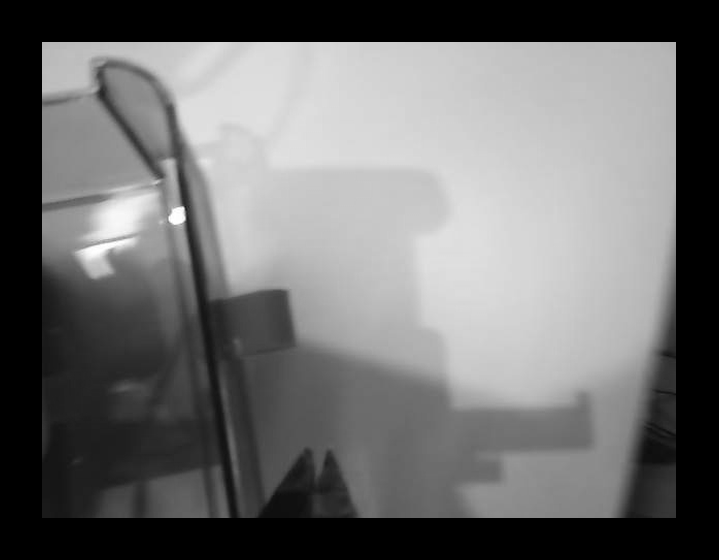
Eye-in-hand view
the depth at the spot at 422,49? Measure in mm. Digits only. 225
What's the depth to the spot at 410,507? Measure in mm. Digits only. 172
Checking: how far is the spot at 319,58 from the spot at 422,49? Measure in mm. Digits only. 50
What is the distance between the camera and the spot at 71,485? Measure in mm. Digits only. 168
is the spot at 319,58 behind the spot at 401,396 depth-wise yes
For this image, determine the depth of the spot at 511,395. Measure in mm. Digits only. 183
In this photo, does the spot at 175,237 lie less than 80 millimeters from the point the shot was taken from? no
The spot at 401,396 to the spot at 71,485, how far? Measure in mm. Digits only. 123
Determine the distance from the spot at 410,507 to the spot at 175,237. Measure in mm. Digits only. 140
